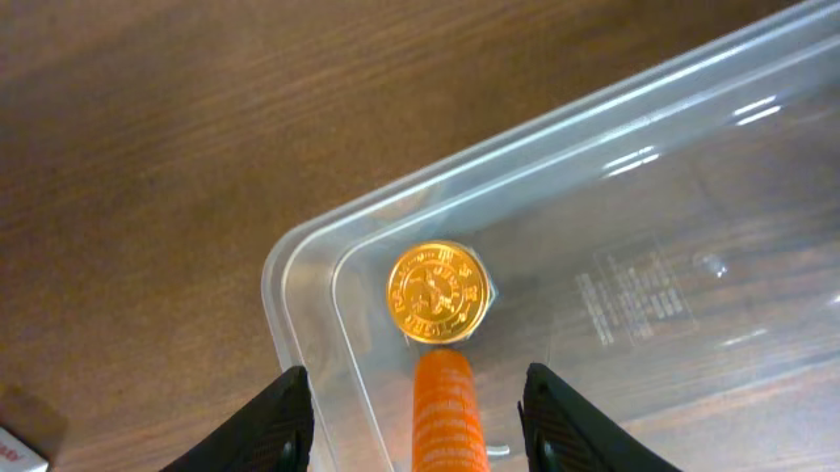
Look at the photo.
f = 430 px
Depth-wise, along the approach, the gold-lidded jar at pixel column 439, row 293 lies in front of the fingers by 64 millimetres.
